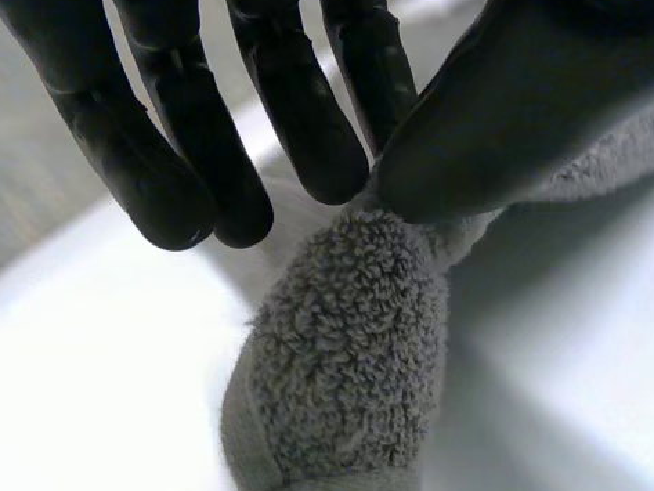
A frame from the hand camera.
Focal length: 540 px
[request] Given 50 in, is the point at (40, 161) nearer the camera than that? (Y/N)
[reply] Y
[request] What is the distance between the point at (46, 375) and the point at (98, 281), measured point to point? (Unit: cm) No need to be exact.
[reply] 10 cm
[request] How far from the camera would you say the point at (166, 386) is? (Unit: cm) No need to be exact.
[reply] 28 cm
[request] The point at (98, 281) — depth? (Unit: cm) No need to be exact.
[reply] 44 cm
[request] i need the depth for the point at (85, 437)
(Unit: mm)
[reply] 278 mm
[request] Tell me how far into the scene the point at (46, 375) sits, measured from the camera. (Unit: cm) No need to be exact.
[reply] 36 cm
